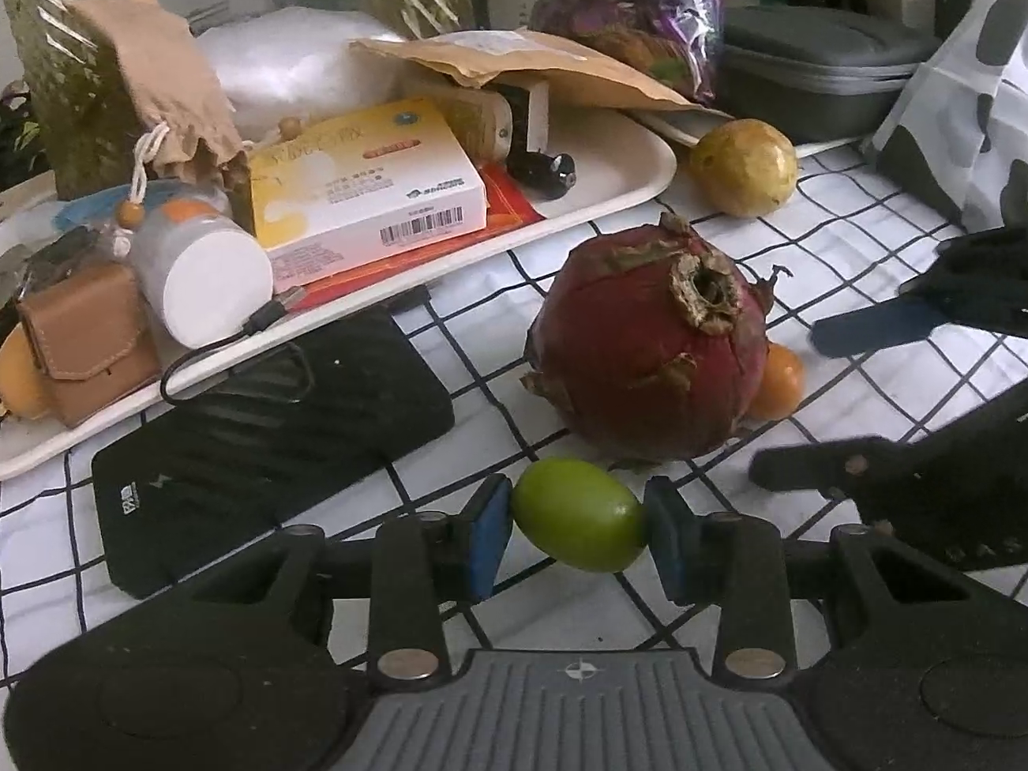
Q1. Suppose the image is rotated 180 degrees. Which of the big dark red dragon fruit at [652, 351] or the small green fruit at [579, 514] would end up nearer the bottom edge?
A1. The big dark red dragon fruit.

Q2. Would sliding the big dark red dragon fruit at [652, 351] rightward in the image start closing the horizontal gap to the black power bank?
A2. No.

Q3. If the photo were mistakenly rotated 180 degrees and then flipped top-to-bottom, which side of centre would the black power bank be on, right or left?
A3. Right.

